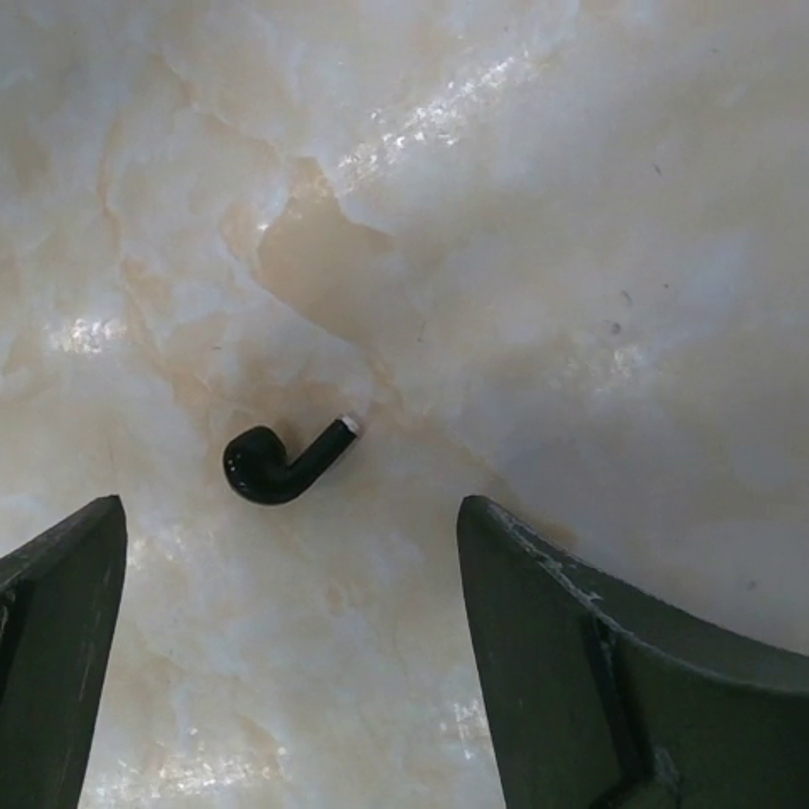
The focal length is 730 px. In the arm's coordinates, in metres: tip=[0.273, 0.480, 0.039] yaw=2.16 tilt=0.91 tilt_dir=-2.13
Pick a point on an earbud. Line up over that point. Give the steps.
Earbud: pixel (268, 481)
Going straight down, the gripper lands at: (335, 494)
Gap right in the picture ≈ -0.011 m
Gap up in the picture ≈ 0.004 m
Picture right, in the arm's axes = (cos(yaw), sin(yaw)) = (cos(2.16), sin(2.16)) = (-0.556, 0.831)
Picture up, in the arm's axes = (-sin(yaw), cos(yaw)) = (-0.831, -0.556)
Move = gap right × picture right + gap up × picture up = -0.011 × (-0.556, 0.831) + 0.004 × (-0.831, -0.556) = (0.003, -0.011) m
Goal = tip + move = (0.273, 0.480) + (0.003, -0.011) = (0.276, 0.469) m
Distance to move = √(0.003² + (-0.011)²) = 0.011 m
Lined up before moving (within 0.02 m)? 0.011 < 0.02, so yes
